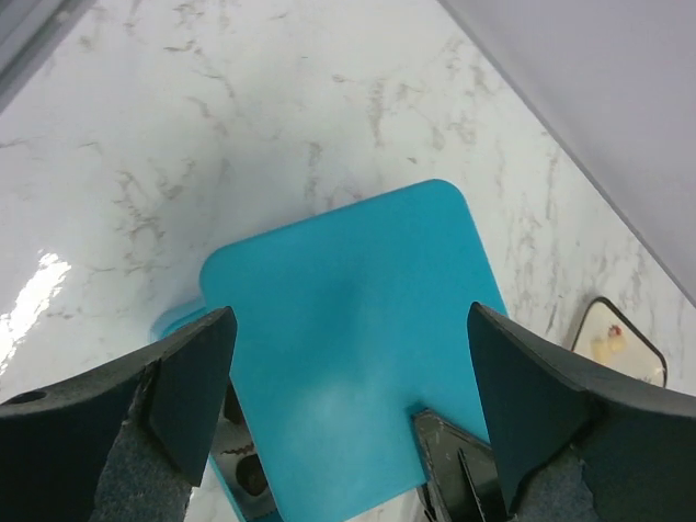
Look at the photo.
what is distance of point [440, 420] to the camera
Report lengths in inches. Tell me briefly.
The distance from the camera to point [440, 420] is 10.3in.
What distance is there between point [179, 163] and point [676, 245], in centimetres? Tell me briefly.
The distance of point [179, 163] from point [676, 245] is about 74.6cm.
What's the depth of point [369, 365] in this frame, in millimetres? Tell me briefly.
The range from the camera to point [369, 365] is 263mm.
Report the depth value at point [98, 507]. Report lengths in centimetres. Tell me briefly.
In camera coordinates, point [98, 507] has a depth of 7.4cm.
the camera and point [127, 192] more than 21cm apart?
yes
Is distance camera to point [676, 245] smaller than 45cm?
no
